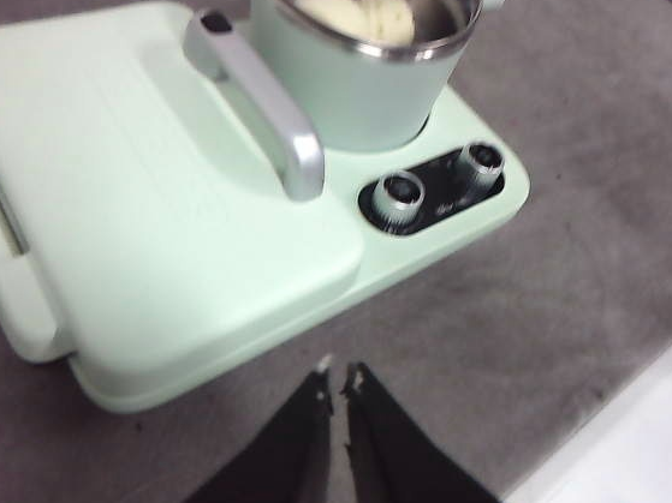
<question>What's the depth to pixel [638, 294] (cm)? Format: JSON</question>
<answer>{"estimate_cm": 47.2}</answer>
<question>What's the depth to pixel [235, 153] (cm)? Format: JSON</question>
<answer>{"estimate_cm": 33.0}</answer>
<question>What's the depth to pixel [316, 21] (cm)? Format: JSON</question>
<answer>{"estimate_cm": 32.9}</answer>
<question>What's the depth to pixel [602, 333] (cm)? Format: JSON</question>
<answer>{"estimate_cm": 43.8}</answer>
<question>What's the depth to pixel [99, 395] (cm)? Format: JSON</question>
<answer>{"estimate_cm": 27.5}</answer>
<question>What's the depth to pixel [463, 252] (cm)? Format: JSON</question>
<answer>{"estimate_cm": 45.2}</answer>
